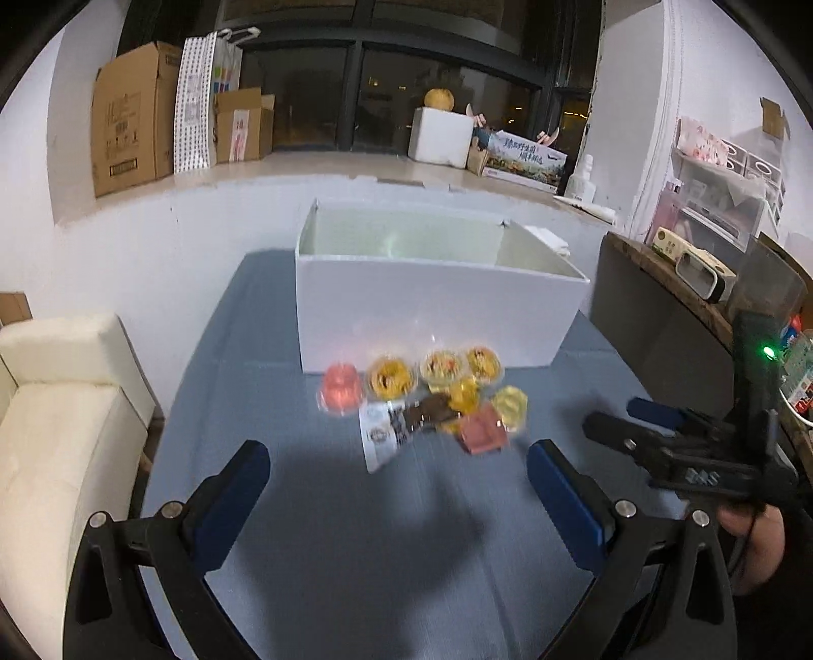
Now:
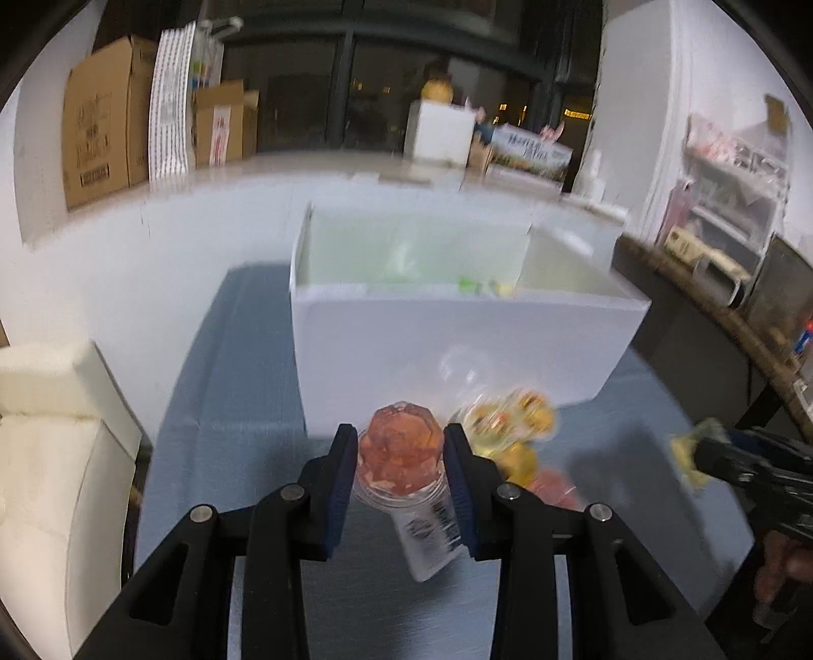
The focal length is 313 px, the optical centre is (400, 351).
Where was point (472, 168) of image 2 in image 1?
[470, 170]
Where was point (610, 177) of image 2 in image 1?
[601, 179]
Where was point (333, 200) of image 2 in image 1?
[337, 197]
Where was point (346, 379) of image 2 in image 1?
[332, 322]
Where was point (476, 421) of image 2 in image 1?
[431, 363]
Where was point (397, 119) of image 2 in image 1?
[403, 122]
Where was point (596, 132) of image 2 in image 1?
[591, 137]
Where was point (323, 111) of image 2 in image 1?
[334, 114]
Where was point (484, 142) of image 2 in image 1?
[481, 146]
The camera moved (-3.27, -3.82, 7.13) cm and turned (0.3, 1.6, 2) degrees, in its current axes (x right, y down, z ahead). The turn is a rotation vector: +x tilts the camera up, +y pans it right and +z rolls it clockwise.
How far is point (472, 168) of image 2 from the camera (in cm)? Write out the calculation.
In image 1: (470, 170)
Lens distortion: too large to triangulate
Estimated depth ≈ 76.3 cm
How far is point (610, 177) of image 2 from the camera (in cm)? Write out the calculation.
In image 1: (601, 179)
Lens distortion: too large to triangulate
Estimated depth ≈ 64.6 cm
